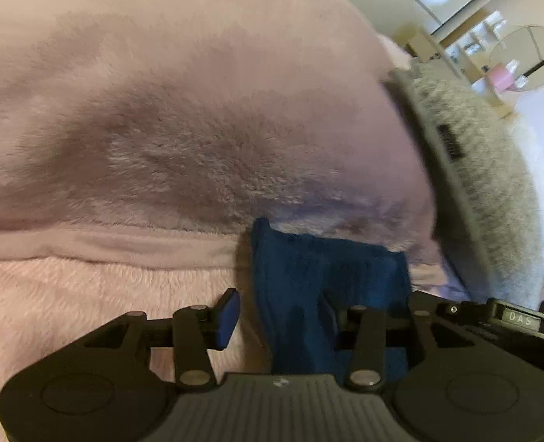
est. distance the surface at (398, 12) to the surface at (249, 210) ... 166.9cm
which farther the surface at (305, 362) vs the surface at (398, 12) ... the surface at (398, 12)
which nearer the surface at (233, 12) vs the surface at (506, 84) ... the surface at (233, 12)
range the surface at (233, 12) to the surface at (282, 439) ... 17.7cm
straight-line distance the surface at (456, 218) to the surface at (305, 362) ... 18.7cm
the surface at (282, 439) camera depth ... 4.3cm
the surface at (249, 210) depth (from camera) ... 17.0cm
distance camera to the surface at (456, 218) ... 22.8cm
